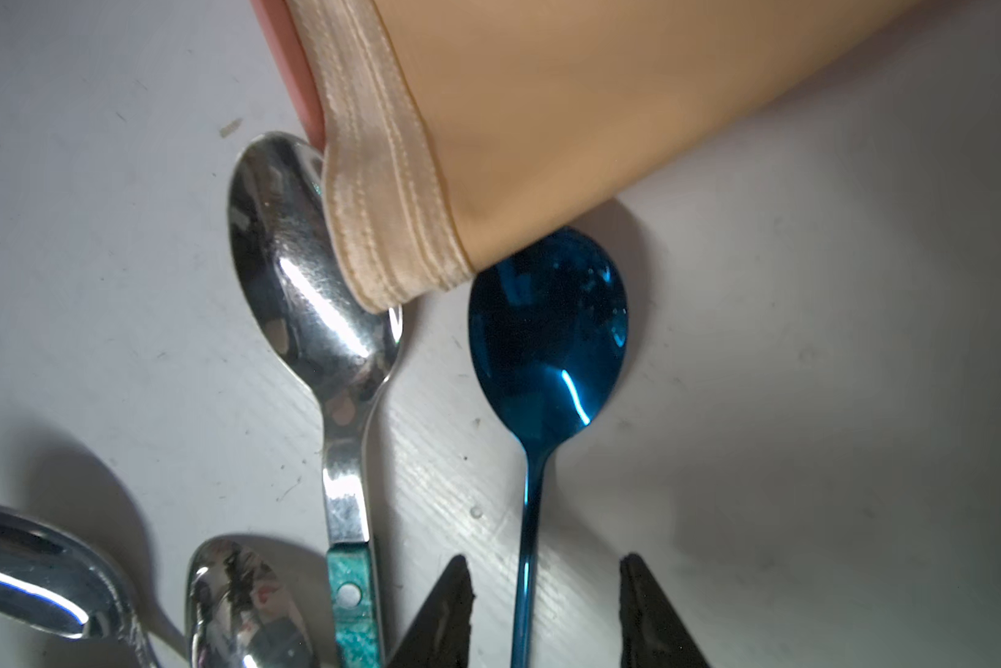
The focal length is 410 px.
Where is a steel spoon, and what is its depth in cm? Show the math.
Location: (71, 610)
Opposite edges: (57, 634), (99, 554)
Size in pixels = sqrt((99 - 57)^2 + (634 - 554)^2) = 90 px
Actual size: about 2.6 cm
Distance = focal length * actual size / size in pixels = 410 * 2.6 / 90 = 11.8 cm
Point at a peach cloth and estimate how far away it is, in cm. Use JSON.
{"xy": [529, 89], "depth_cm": 9.5}
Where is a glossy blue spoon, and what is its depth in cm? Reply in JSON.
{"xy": [549, 317], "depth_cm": 10.6}
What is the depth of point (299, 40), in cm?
10.1
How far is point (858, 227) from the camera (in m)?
0.101
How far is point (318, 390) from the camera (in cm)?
11.3
